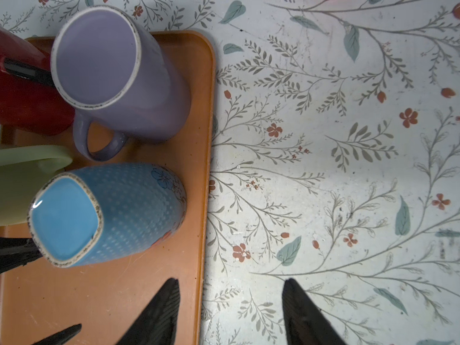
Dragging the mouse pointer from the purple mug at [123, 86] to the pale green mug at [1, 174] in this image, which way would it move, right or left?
Left
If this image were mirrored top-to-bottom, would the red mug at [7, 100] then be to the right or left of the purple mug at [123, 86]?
Left
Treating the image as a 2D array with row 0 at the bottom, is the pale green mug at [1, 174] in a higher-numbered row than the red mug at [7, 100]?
No
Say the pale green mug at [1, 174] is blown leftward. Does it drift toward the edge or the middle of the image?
The edge
